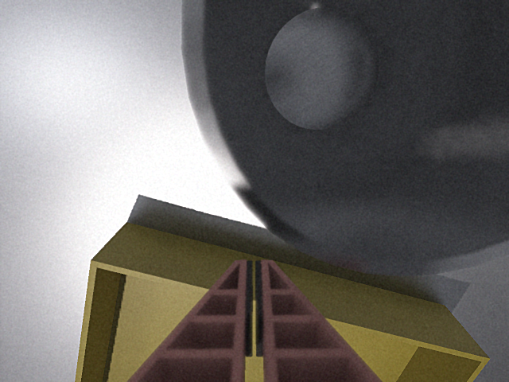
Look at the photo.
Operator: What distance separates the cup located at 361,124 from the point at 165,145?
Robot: approximately 3.5 in
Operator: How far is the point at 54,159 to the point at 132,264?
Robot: approximately 2.6 in
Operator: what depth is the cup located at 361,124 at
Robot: approximately 4.8 in
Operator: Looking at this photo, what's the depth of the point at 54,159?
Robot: approximately 5.6 in
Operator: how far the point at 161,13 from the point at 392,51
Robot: approximately 3.7 in
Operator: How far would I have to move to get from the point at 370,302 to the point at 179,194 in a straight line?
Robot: approximately 4.4 in
